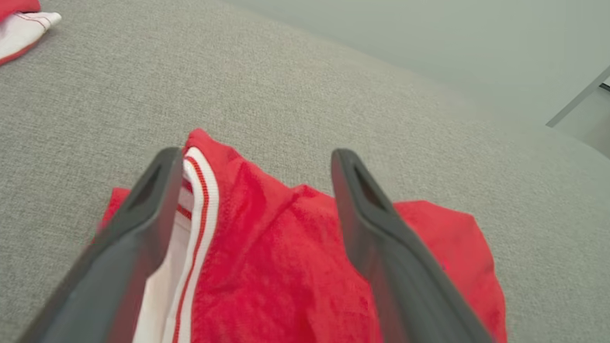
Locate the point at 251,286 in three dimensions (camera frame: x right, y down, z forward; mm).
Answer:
(-23, 49, 164)

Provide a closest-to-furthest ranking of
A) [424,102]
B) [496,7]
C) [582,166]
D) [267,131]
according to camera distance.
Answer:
[267,131], [424,102], [582,166], [496,7]

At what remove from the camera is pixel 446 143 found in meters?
0.37

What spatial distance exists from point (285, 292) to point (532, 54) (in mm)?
883

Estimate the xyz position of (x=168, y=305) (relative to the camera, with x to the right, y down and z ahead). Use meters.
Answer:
(-0.052, 0.052, 0.143)

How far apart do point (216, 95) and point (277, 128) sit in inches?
1.96

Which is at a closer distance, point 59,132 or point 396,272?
point 396,272

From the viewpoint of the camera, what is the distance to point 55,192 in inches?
6.60

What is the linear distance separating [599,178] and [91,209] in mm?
587

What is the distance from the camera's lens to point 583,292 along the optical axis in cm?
31.6

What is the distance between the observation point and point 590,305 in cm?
31.1

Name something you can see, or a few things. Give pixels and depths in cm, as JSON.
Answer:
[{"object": "garment", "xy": [282, 307], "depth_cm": 16.5}]

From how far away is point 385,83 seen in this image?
1.363 ft

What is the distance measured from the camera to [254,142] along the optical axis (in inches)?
9.77

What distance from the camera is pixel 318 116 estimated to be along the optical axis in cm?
30.2

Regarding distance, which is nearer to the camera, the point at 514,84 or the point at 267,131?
the point at 267,131

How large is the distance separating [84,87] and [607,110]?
140.16 inches

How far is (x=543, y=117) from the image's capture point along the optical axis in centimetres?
96.8
